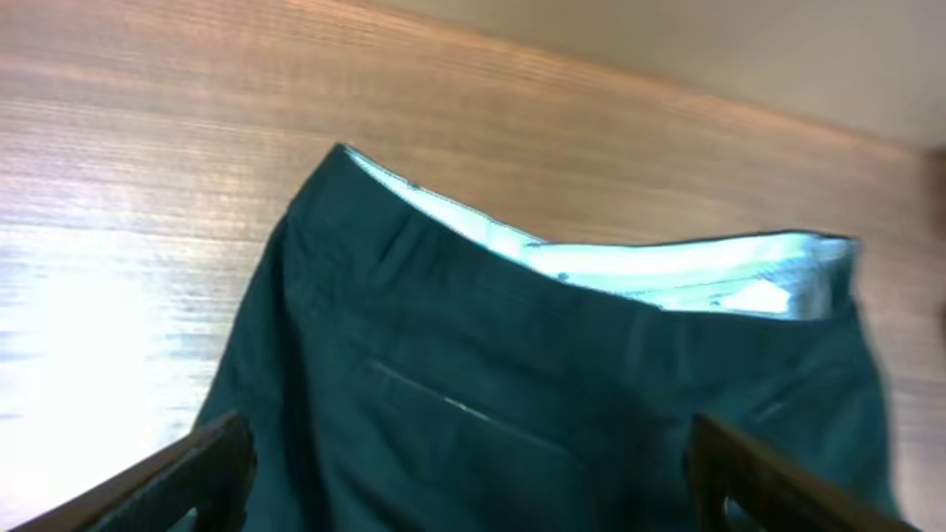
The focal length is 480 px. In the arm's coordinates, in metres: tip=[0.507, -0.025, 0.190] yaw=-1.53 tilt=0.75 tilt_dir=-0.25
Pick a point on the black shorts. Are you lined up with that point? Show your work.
Black shorts: at (470, 393)
Going straight down, the gripper lands at: (387, 407)
Gap right in the picture ≈ 0.047 m
Gap up in the picture ≈ 0.008 m
Picture right, in the arm's axes = (cos(yaw), sin(yaw)) = (cos(-1.53), sin(-1.53)) = (0.041, -0.999)
Picture up, in the arm's axes = (-sin(yaw), cos(yaw)) = (0.999, 0.041)
Move = gap right × picture right + gap up × picture up = 0.047 × (0.041, -0.999) + 0.008 × (0.999, 0.041) = (0.010, -0.047) m
Goal = tip + move = (0.507, -0.025) + (0.010, -0.047) = (0.517, -0.072) m
Distance to move = √(0.010² + (-0.047)²) = 0.048 m
Lined up (within 0.02 m)? 0.048 ≥ 0.02, so no
